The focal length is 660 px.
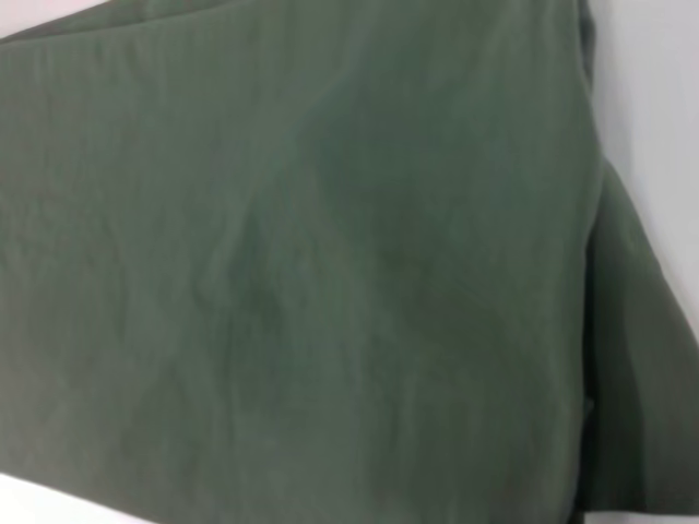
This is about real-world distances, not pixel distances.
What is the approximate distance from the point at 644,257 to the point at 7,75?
1.037 feet

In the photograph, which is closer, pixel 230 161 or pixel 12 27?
pixel 230 161

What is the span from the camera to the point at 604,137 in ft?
0.637

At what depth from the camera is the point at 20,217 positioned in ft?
1.087

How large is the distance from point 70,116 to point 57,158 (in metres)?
0.021

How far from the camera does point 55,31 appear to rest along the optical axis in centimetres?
32.7

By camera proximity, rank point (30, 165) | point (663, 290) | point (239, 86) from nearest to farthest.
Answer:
point (663, 290) < point (239, 86) < point (30, 165)

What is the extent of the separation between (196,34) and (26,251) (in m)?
0.140

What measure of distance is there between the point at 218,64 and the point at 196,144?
0.034 m

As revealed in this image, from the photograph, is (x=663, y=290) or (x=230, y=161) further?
(x=230, y=161)

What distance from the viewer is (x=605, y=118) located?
194 mm

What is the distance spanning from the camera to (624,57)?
0.192m

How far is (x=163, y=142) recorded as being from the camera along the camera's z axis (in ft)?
0.939

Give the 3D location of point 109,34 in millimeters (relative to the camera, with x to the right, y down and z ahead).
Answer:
(-113, -105, 306)

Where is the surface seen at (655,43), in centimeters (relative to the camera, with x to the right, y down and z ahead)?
(8.4, -6.2, 18.8)

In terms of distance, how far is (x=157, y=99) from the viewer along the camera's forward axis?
289 mm

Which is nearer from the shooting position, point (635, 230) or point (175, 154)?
point (635, 230)

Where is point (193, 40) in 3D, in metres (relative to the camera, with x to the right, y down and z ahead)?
(-0.068, -0.094, 0.280)

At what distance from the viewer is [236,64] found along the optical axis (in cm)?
26.8

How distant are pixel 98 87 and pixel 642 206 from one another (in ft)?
0.788

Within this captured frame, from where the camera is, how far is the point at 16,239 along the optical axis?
0.332 m

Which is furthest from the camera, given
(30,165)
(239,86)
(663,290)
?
(30,165)

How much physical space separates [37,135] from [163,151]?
8.5 cm
